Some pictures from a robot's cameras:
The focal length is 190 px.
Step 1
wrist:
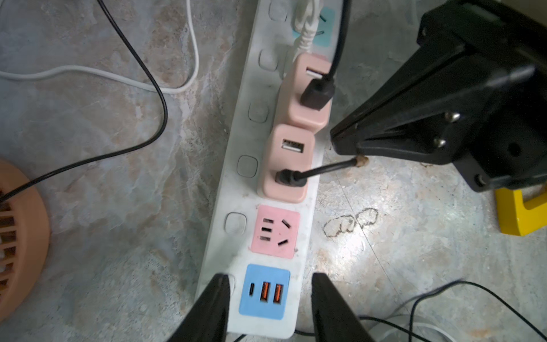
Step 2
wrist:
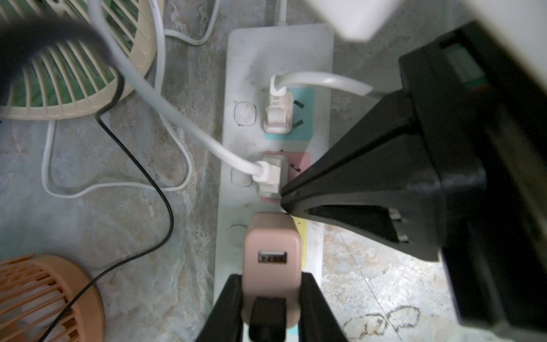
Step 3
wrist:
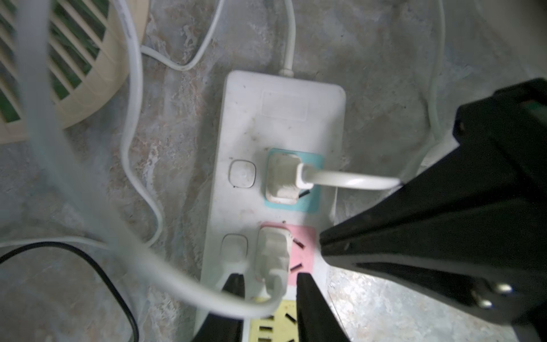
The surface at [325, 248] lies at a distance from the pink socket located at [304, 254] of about 0.7in.
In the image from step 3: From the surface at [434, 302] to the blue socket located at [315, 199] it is 5.2in.
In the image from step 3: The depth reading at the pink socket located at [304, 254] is 4.5in.
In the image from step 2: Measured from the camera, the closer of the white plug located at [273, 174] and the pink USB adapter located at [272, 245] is the pink USB adapter.
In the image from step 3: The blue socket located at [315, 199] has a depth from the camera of 4.5in.
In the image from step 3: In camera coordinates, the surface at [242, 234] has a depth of 4.5in.
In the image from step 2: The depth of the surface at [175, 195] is 7.1in.
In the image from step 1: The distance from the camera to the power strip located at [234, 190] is 5.7in.
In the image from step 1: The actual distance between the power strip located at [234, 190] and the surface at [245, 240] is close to 1.4in.
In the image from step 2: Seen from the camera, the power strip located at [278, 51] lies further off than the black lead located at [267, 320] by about 2.7in.
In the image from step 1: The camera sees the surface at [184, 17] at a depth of 7.0in.
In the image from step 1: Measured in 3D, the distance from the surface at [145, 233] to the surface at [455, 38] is 9.5in.
